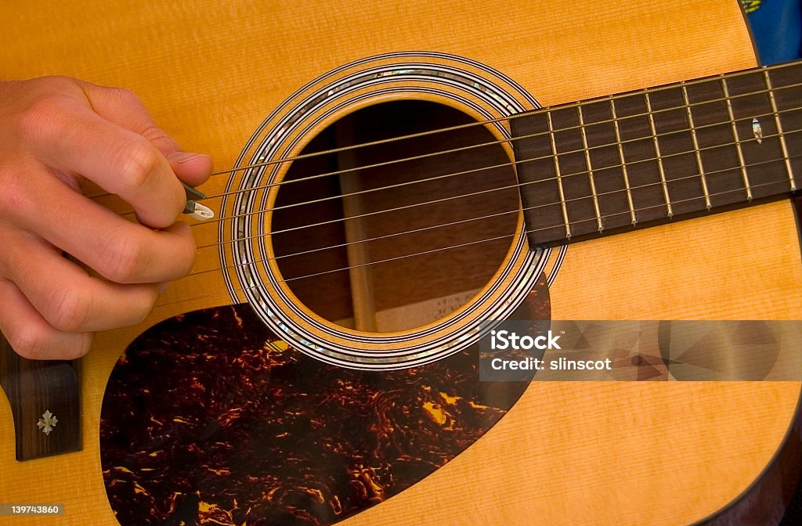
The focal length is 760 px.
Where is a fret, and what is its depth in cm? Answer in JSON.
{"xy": [756, 135], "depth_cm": 27.4}
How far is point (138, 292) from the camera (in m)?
0.256
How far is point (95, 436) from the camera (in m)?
0.289
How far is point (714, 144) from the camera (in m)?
0.276
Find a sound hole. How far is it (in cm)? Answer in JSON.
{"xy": [394, 218], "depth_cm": 36.5}
